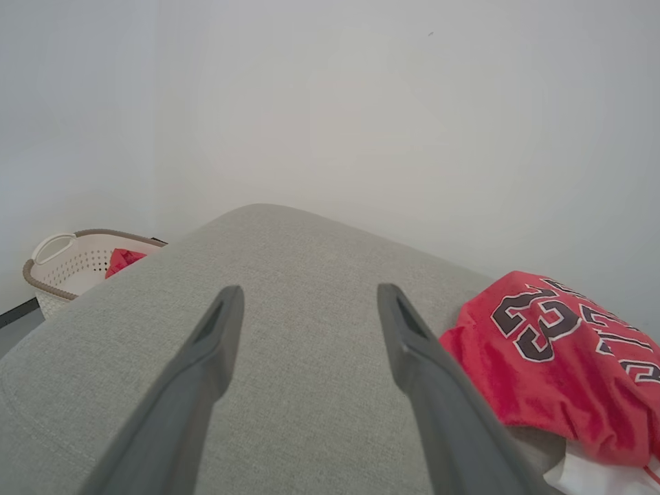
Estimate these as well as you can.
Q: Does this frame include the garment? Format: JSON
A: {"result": true}
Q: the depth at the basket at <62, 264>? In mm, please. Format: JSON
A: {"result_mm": 722}
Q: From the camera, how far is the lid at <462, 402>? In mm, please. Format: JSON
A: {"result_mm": null}
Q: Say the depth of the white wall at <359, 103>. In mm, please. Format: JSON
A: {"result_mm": 715}
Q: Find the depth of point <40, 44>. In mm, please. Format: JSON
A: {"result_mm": 570}
